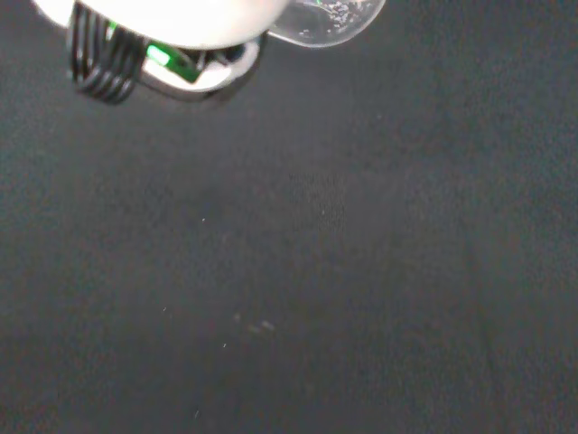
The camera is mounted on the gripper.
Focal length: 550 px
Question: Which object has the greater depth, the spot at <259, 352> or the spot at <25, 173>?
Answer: The spot at <25, 173>.

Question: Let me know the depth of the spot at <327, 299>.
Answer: 25.9 cm.

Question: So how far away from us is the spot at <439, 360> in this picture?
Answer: 24.7 cm.

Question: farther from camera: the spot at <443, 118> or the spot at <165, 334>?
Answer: The spot at <443, 118>.

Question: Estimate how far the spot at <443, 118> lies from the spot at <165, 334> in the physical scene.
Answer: 18.7 cm.

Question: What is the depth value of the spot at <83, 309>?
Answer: 26.0 cm.

